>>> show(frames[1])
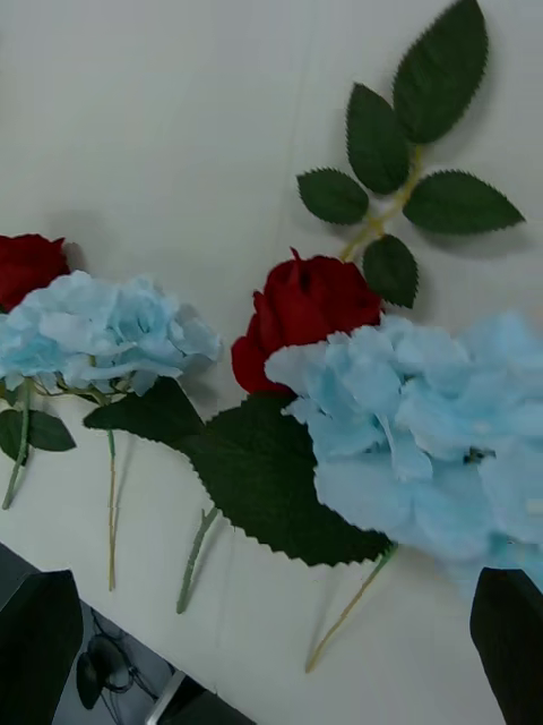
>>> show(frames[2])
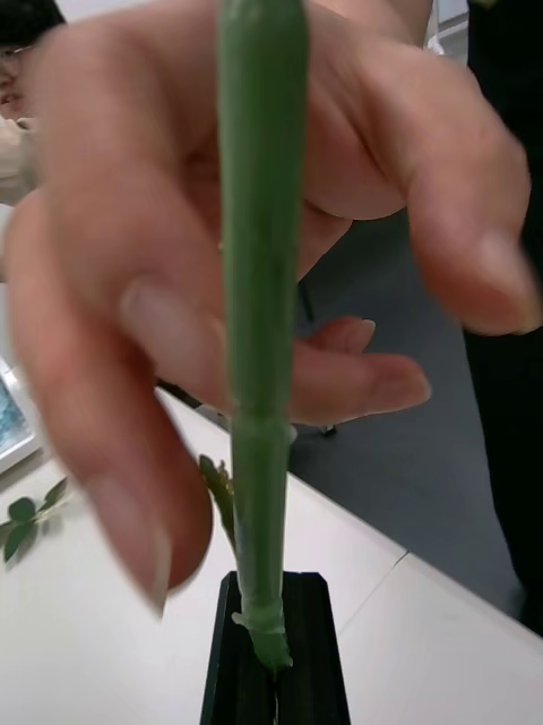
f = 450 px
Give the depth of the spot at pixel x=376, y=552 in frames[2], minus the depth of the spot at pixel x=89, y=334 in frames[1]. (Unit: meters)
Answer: 0.107m
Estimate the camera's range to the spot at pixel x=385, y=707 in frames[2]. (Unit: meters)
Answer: 0.304m
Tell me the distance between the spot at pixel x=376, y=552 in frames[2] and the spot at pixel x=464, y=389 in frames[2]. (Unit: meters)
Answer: 1.368m
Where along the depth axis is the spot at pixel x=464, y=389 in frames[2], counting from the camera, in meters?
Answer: 1.612m
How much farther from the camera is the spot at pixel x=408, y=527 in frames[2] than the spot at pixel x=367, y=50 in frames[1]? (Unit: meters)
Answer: 1.024m
